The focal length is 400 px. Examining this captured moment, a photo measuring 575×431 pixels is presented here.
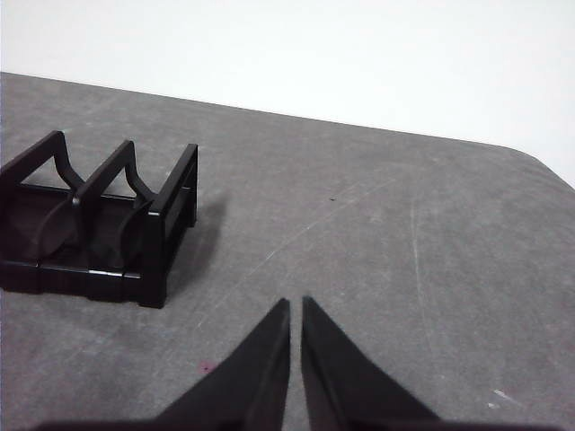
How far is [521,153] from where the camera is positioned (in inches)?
29.52

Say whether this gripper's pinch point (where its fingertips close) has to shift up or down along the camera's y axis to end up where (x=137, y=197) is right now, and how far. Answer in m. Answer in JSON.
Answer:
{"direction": "up", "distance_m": 0.045}

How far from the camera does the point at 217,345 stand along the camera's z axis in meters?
0.270

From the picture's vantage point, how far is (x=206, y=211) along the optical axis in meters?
0.408

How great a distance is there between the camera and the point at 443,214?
48.4cm

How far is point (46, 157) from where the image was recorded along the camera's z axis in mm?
318

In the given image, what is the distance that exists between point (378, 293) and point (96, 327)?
213 millimetres

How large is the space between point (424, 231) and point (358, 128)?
33.0 centimetres

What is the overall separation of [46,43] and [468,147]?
0.741 meters

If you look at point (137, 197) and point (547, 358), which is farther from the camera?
point (137, 197)

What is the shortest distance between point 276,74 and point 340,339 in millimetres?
657

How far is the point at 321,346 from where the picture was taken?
90mm

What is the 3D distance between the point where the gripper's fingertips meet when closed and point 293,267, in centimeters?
23.0

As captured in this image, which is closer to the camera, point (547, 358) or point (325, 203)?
point (547, 358)

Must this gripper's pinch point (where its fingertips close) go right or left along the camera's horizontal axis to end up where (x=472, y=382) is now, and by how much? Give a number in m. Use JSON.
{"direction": "right", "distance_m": 0.119}

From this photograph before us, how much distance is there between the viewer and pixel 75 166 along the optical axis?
1.466ft

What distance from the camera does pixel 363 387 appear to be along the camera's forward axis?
74 millimetres

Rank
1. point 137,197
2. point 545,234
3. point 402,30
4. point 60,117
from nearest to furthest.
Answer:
point 137,197 < point 545,234 < point 60,117 < point 402,30

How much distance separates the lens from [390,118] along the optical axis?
2.384ft

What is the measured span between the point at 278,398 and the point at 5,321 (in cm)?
24.5

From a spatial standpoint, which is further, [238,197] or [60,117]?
[60,117]

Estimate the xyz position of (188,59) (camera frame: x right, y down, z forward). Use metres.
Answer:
(-0.178, -0.259, 0.681)

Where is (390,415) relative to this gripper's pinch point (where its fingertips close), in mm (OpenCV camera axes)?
(15, 3, -57)

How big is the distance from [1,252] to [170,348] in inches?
5.24

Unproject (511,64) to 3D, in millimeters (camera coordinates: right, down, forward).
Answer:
(360, -249, 676)

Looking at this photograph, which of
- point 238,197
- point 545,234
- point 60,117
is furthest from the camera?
point 60,117

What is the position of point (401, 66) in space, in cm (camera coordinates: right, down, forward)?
(17.8, -24.7, 68.1)
